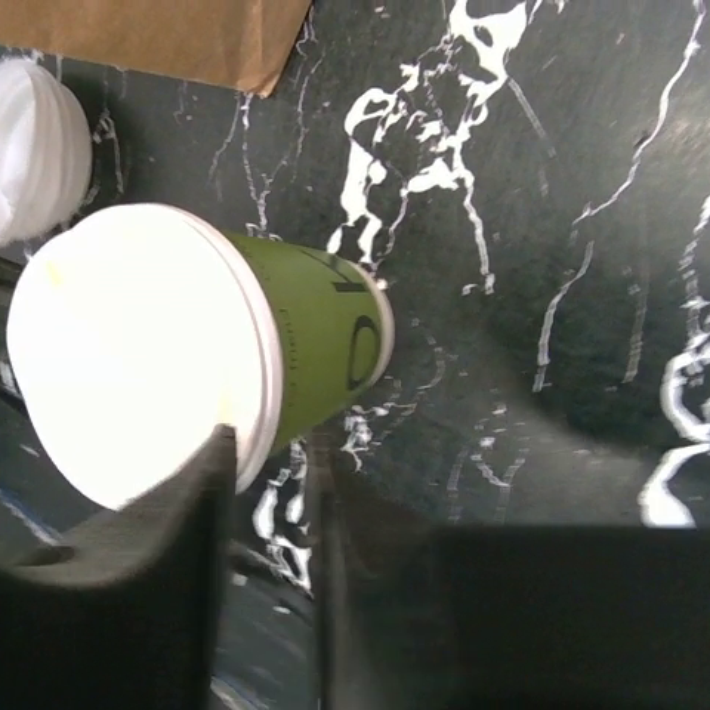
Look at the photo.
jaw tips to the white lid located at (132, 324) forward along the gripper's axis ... 3.2 centimetres
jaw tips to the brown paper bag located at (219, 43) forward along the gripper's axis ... 15.7 centimetres
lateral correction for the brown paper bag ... left
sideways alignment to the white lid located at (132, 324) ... 3.5 centimetres left
